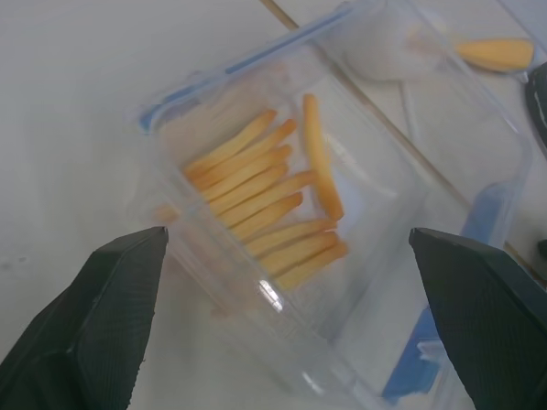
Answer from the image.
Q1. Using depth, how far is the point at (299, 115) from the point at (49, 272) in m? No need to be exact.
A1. 0.15 m

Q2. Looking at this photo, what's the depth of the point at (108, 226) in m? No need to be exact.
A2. 0.14 m

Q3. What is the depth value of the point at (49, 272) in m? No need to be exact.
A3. 0.13 m

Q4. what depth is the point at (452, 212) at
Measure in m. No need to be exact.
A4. 0.24 m

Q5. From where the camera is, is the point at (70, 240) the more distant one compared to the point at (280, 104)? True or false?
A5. False

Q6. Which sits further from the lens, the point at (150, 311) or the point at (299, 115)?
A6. The point at (299, 115)

